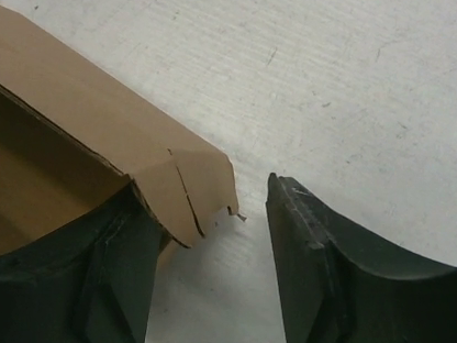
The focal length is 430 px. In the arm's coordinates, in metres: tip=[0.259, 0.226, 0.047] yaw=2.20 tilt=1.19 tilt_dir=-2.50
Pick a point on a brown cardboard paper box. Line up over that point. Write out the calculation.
Brown cardboard paper box: pixel (4, 133)
Spot straight below the gripper: (213, 191)
Gap right in the picture: about -0.097 m
Gap up in the picture: about 0.025 m
Picture right, in the arm's axes = (cos(yaw), sin(yaw)) = (cos(2.20), sin(2.20)) = (-0.589, 0.808)
Picture up, in the arm's axes = (-sin(yaw), cos(yaw)) = (-0.808, -0.589)
Move = gap right * picture right + gap up * picture up = -0.097 * (-0.589, 0.808) + 0.025 * (-0.808, -0.589) = (0.037, -0.093) m
Goal = tip + move = (0.259, 0.226) + (0.037, -0.093) = (0.296, 0.133) m
Distance to move = sqrt(0.037^2 + (-0.093)^2) = 0.100 m
Lined up before moving (within 0.02 m)? 0.100 >= 0.02, so no
